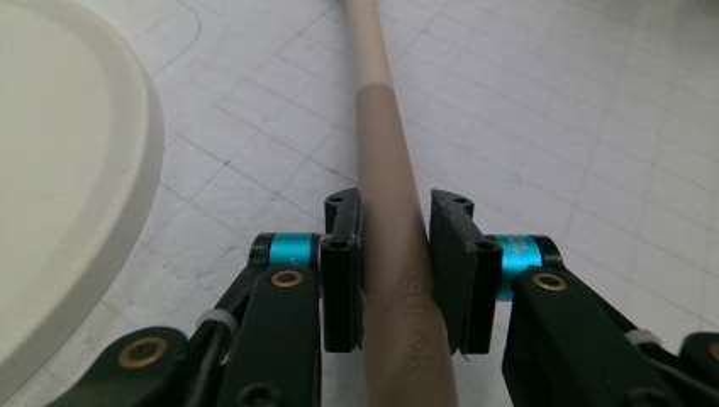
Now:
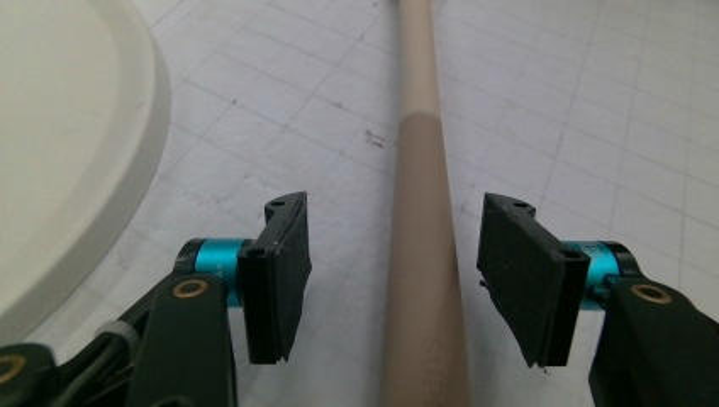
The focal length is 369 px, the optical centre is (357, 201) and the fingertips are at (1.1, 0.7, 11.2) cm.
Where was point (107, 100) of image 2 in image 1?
[94, 160]
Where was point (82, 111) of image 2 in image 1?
[67, 170]
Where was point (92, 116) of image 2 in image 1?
[77, 178]
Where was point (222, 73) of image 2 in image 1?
[219, 130]
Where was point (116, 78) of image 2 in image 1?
[106, 135]
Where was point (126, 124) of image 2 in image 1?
[110, 188]
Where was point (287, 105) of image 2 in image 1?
[281, 170]
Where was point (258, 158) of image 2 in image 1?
[245, 229]
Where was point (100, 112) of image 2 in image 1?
[86, 173]
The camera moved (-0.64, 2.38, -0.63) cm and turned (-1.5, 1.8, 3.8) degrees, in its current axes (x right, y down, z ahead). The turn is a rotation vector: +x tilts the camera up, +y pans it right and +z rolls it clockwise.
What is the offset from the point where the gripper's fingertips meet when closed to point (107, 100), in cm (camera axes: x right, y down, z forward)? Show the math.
Same point in image 1: (94, 160)
Lens distortion: small
With the camera's turn undone = (94, 160) rotated by (1.5, -1.8, -3.8) degrees = (73, 168)
Shift in y = 168 - 100 = 68 px
Pixels from centre = 168 - 201 = -33 px
Depth = (focal length * move down - pixels from centre * move ahead) / shift = (369 * 2.38 - (-33) * (-0.63)) / 68 = (878.22 - 20.79) / 68 = 857.43 / 68 = 12.6 cm
Right of the camera ≈ -8.7 cm
Down from the camera ≈ -3.5 cm
Offset = (right, down, depth) - fingertips = (-8.7, -3.5, 12.6) - (1.1, 0.7, 11.2) = (-9.8, -4.2, 1.4) cm
Between the fingers? no
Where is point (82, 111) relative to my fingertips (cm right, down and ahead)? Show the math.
Same point in image 1: (67, 170)
Lens distortion: small
With the camera's turn undone = (67, 170) rotated by (1.5, -1.8, -3.8) degrees = (45, 180)
Shift in y = 180 - 111 = 69 px
Pixels from centre = 180 - 201 = -21 px
Depth = (focal length * move down - pixels from centre * move ahead) / shift = (369 * 2.38 - (-21) * (-0.63)) / 69 = (878.22 - 13.23) / 69 = 864.99 / 69 = 12.5 cm
Right of the camera ≈ -9.5 cm
Down from the camera ≈ -3.1 cm
Offset = (right, down, depth) - fingertips = (-9.5, -3.1, 12.5) - (1.1, 0.7, 11.2) = (-10.6, -3.8, 1.3) cm
Between the fingers? no
